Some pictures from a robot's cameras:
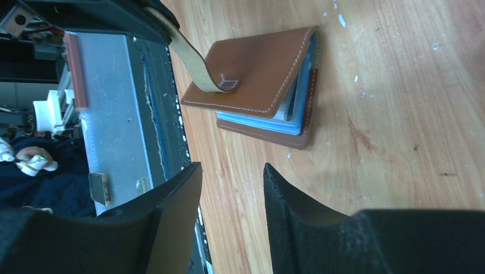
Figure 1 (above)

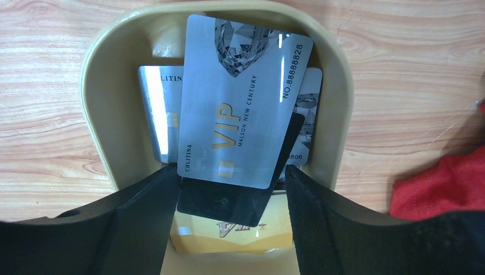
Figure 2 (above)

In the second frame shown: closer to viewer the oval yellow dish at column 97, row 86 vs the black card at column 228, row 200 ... oval yellow dish
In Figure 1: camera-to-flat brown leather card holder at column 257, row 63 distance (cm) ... 17.3
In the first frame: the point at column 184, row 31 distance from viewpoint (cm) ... 28.7
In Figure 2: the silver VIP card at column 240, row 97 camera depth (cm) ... 10.5
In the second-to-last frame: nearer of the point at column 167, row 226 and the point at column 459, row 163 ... point at column 167, row 226
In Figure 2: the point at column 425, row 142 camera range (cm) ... 14.9
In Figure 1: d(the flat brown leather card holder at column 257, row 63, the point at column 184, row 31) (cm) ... 15.5
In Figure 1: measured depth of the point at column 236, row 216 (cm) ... 24.9
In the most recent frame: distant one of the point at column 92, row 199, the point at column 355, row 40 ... point at column 92, row 199
